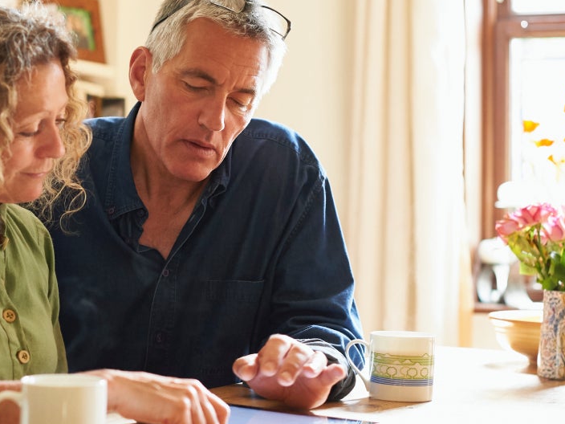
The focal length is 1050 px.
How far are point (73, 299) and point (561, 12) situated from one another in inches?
105

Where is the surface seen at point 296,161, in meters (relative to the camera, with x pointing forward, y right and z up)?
(1.94, 0.03, 0.09)

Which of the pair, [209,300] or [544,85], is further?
[544,85]

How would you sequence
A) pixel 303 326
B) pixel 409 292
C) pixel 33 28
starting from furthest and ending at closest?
pixel 409 292 > pixel 303 326 > pixel 33 28

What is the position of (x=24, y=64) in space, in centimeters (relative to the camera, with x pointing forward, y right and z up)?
(132, -33, 19)

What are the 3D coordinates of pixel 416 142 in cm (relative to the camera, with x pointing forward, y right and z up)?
(360, 45, 24)

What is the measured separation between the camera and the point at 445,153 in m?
3.59

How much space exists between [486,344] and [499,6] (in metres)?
1.24

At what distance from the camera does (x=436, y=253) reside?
11.7 ft

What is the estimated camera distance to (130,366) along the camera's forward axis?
181cm

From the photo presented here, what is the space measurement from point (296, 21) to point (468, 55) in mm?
627

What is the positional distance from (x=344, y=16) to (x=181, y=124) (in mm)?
2135

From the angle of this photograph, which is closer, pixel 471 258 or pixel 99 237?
pixel 99 237

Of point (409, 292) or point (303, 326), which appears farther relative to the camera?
point (409, 292)

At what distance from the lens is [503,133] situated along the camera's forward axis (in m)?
3.90

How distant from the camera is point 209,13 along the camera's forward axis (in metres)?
1.75

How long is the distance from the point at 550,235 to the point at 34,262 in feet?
2.84

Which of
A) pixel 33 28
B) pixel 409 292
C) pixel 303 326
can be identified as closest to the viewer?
pixel 33 28

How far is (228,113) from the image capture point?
1.78 m

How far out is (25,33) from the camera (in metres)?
1.34

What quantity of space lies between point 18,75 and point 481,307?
2.66 meters

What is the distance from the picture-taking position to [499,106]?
12.8ft

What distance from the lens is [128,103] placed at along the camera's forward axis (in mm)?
3998
